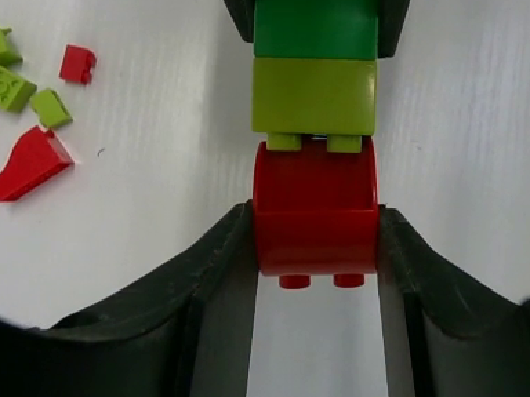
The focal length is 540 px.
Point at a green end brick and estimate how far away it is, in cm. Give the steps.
Pixel: (48, 105)
Edge pixels: (40, 91), (60, 126)
Apparent span = sqrt((60 - 40)**2 + (126 - 91)**2) = 40 px
Physical span ~ 1.8 cm
Depth = focal length * physical span / apparent span = 540 * 1.8 / 40 = 24.3 cm
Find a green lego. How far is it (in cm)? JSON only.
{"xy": [2, 87], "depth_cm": 23.6}
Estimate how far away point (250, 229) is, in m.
0.132
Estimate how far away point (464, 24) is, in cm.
27.3
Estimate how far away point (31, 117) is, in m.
0.245
